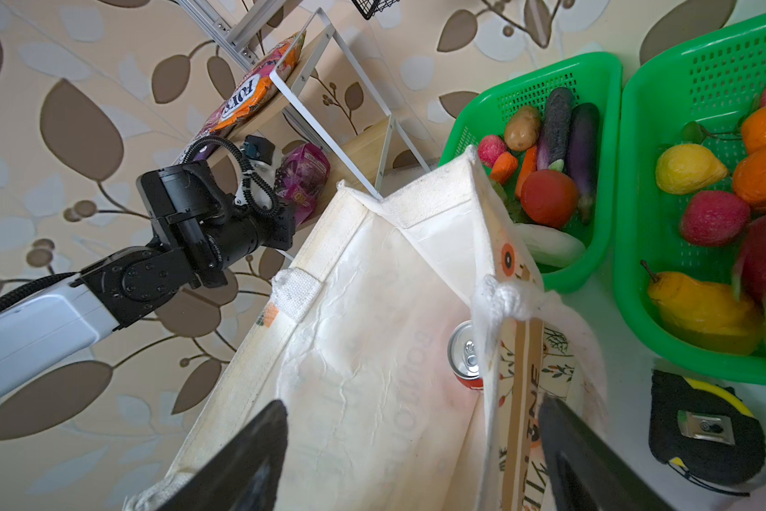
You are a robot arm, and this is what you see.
Figure out the distance from the fingertips to the tote at pixel (367, 307). Measure in inches.
About 7.5 inches.
